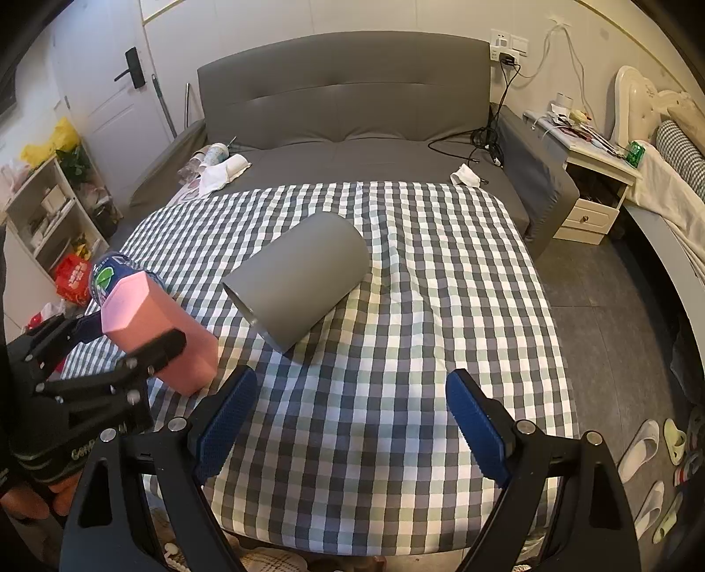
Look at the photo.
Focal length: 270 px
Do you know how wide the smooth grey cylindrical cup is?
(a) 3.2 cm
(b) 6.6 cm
(b)
